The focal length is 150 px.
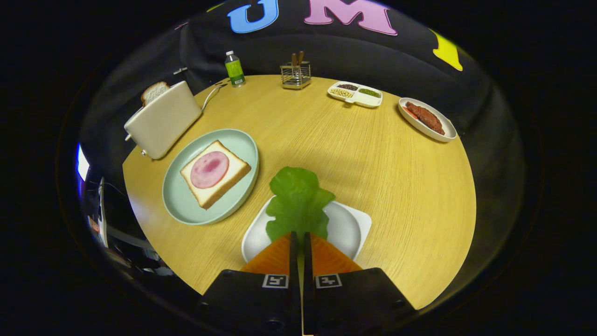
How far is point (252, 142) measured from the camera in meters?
0.242

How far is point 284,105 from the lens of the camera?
0.374m

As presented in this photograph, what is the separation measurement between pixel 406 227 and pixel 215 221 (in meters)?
0.275

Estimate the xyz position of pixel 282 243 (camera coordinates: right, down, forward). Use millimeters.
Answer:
(-18, 69, 120)

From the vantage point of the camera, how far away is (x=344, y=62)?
0.417 metres

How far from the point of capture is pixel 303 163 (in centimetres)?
25.7

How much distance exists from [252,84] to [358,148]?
540mm

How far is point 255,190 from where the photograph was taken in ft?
0.762

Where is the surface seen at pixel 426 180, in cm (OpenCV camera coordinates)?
(23.0, 1.4, 21.5)

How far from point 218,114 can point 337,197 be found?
0.428 metres

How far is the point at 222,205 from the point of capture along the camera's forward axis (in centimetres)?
20.8

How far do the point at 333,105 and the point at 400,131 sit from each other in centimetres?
18.6

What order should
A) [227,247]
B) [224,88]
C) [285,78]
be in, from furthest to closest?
[224,88] → [285,78] → [227,247]

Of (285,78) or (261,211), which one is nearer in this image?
(261,211)

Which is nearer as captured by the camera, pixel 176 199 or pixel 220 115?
pixel 176 199

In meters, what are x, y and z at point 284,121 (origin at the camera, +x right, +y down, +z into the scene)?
(-0.043, -0.140, 0.331)

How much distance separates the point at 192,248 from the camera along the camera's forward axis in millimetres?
170

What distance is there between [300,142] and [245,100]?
12.00 inches

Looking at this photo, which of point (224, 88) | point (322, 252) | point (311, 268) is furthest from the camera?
point (224, 88)

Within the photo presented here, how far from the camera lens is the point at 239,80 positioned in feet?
1.577

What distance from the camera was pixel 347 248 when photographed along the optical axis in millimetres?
168

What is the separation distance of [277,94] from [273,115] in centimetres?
14.4
